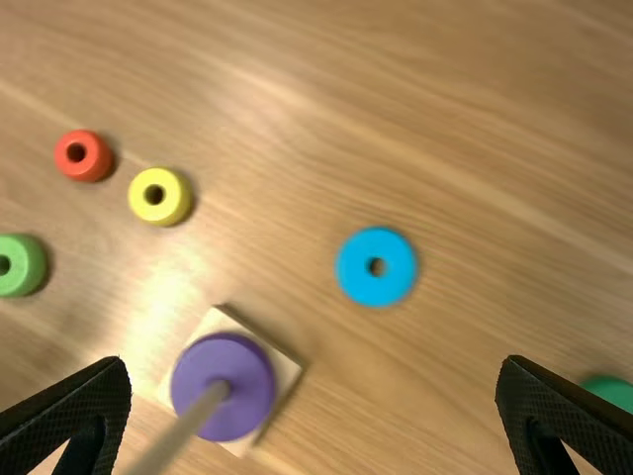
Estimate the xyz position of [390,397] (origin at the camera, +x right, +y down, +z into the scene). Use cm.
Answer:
(6.4, 12.6, 30.5)

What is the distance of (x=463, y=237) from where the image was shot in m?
0.31

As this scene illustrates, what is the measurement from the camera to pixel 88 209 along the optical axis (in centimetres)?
32.7

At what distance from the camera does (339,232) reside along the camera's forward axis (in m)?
0.32

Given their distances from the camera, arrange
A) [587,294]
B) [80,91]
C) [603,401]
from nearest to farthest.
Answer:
[603,401] → [587,294] → [80,91]

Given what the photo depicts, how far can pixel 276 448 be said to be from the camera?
1.004 ft

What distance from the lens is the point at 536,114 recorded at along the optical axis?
316mm

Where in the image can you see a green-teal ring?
[610, 392]

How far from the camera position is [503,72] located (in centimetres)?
31.9

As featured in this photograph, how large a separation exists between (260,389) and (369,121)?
0.23 meters

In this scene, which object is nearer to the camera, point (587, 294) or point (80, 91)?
point (587, 294)

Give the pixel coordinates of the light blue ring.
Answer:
(357,278)

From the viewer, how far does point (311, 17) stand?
33.0 centimetres

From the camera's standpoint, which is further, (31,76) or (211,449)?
(31,76)

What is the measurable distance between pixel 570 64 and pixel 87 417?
0.40m

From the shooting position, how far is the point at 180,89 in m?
0.33

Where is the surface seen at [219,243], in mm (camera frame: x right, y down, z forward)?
(-76, 4, 320)

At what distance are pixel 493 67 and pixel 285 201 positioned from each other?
0.21 m

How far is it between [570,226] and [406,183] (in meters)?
0.14
